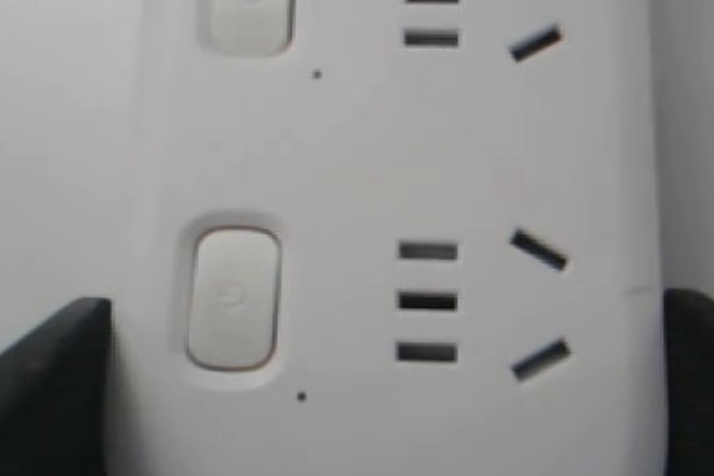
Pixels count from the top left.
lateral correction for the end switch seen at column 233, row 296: left
